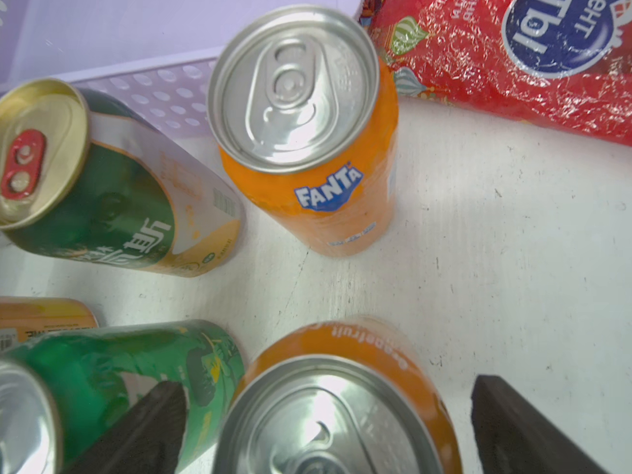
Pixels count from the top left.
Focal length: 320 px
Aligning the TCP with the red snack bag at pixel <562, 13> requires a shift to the right.
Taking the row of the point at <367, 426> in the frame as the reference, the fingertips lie above it.
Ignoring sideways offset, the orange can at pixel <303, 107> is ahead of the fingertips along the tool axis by 40mm.
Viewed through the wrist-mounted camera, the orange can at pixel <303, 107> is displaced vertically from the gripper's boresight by 68mm up.
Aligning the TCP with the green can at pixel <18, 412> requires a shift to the left.
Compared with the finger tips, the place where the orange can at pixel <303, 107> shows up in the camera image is higher.
